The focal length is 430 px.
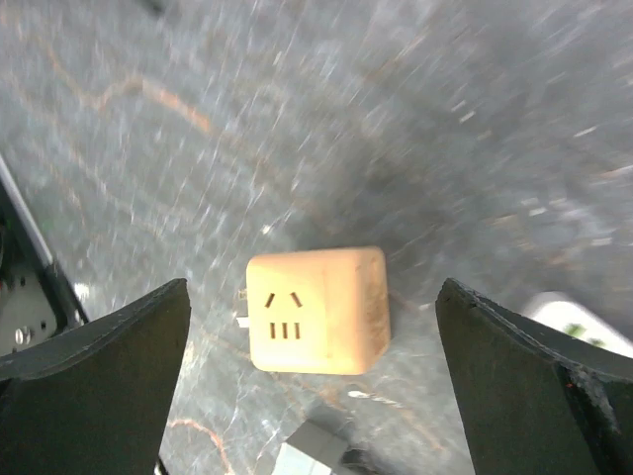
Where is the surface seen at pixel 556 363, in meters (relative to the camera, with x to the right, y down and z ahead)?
(0.044, 0.023, 0.078)

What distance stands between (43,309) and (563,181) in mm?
358

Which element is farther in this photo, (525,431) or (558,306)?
(558,306)

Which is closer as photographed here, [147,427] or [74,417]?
[74,417]

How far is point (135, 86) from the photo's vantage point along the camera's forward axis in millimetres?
308

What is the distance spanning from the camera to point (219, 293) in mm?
279

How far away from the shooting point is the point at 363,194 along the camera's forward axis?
0.245 m

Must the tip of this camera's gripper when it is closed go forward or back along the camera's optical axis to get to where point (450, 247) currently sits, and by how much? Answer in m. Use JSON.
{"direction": "forward", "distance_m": 0.078}

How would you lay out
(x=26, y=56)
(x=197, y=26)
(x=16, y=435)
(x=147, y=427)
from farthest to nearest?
1. (x=26, y=56)
2. (x=197, y=26)
3. (x=147, y=427)
4. (x=16, y=435)

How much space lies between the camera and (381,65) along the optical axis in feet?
0.795

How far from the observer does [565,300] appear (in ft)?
0.679

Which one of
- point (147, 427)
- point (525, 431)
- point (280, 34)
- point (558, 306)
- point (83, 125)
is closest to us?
point (525, 431)

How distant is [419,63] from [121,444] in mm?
223

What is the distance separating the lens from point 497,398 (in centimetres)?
10.0

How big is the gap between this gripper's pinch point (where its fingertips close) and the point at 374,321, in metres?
0.060

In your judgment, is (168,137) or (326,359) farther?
(168,137)

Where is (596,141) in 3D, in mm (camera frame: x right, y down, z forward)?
(135, -46, 203)

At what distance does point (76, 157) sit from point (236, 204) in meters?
0.149

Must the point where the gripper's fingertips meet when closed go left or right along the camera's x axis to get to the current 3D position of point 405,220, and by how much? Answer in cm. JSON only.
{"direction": "right", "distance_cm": 5.0}

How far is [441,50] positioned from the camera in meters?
0.231

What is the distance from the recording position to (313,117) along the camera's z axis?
0.257 metres

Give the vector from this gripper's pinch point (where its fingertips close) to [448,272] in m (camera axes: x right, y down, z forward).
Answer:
(0.072, 0.001, 0.078)

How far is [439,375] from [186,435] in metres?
0.175

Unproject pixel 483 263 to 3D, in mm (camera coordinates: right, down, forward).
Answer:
(87, 14, 221)

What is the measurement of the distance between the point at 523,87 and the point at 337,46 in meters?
0.106

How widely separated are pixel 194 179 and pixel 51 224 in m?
0.139

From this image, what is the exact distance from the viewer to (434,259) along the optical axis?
0.230 metres
